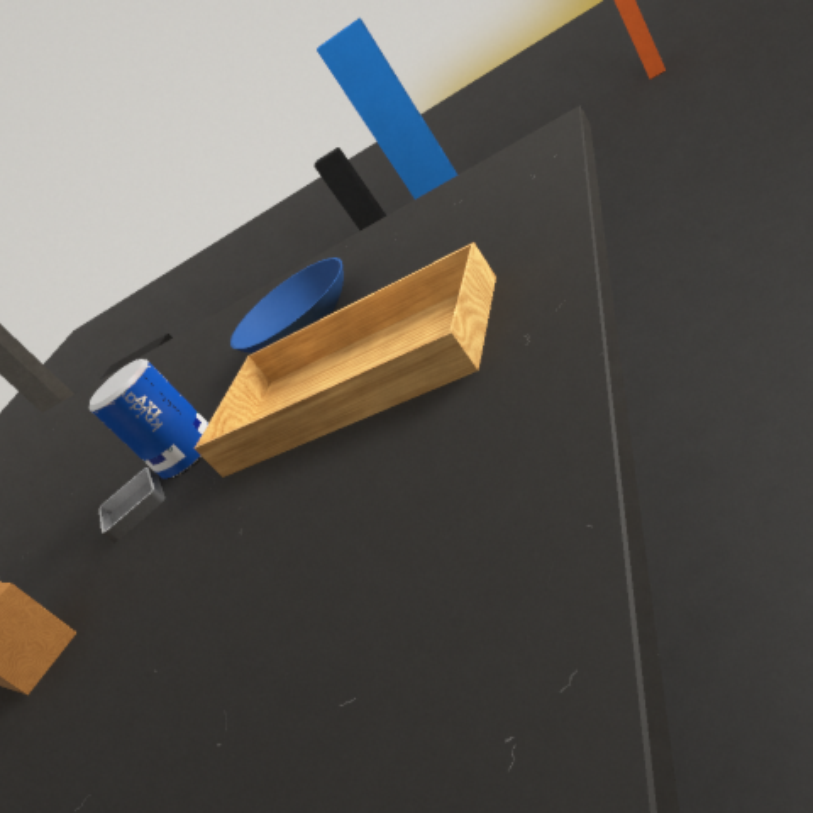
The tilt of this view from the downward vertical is 63°.
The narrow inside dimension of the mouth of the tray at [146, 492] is 60 millimetres.
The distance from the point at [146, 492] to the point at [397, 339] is 317 millimetres.
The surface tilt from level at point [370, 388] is 90°.
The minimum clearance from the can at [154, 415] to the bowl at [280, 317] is 90 millimetres.
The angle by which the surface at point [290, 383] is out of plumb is 89°.
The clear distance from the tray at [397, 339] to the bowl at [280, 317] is 24 millimetres.
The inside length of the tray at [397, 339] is 281 millimetres.
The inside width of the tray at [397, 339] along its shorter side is 145 millimetres.
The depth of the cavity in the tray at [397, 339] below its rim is 38 millimetres.
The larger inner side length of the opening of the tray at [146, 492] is 68 millimetres.
